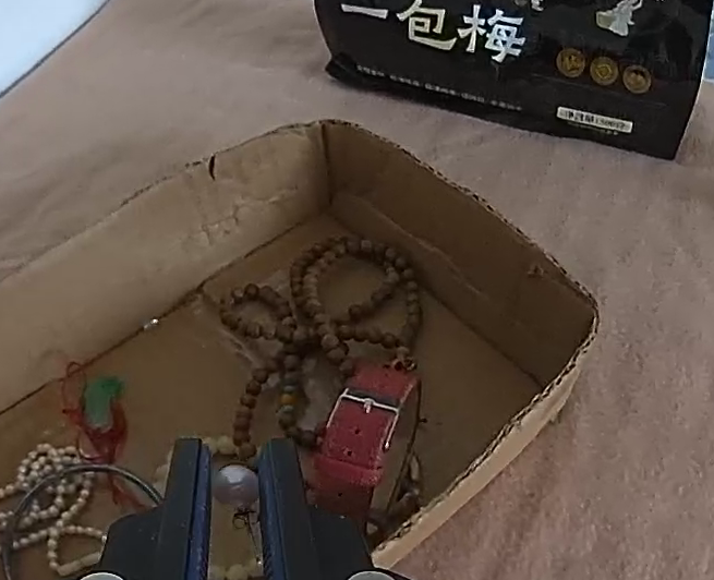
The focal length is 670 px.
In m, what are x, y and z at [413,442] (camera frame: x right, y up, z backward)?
(0.023, -0.058, -0.256)

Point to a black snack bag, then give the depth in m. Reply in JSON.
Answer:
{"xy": [521, 20], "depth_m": 0.355}

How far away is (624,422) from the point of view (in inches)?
10.43

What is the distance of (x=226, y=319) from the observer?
29.7 centimetres

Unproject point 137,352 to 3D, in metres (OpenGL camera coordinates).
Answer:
(-0.098, -0.029, -0.292)

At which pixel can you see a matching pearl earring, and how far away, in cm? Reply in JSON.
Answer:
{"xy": [234, 488], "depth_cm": 14.2}

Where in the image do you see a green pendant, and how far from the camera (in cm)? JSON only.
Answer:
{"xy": [104, 398], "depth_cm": 27.0}

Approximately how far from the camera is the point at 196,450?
111 millimetres

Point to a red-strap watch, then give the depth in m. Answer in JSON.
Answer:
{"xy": [363, 434], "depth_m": 0.201}

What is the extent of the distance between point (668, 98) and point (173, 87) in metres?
0.32

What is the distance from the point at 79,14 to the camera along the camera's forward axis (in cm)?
50.4

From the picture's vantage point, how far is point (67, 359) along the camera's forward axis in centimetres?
27.9

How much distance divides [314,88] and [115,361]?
0.23m

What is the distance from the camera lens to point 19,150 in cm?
40.3

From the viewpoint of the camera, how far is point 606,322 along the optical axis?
300mm

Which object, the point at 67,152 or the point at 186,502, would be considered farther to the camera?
the point at 67,152

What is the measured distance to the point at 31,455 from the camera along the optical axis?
0.25 meters

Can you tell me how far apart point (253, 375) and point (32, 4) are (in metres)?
0.39

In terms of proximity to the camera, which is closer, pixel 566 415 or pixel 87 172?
pixel 566 415

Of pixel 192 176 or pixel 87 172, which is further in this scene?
pixel 87 172

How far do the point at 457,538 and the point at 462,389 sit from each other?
0.207 feet

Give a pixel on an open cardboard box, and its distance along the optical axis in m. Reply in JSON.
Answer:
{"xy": [532, 281], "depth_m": 0.252}
